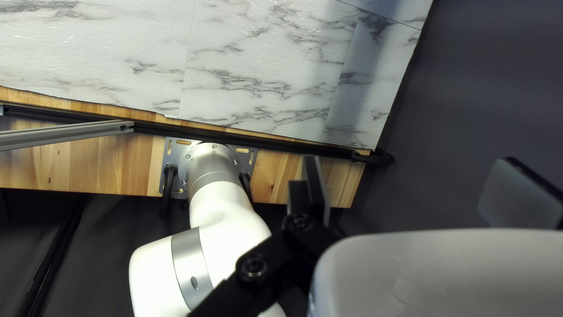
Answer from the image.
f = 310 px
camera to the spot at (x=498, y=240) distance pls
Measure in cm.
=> 7.7
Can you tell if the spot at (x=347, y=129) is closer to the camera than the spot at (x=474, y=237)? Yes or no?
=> no
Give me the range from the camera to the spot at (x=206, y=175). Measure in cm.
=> 49.6
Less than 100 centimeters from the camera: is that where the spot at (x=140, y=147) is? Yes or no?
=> yes
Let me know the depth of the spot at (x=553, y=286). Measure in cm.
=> 6.5
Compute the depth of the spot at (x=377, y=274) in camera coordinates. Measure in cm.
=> 7.0
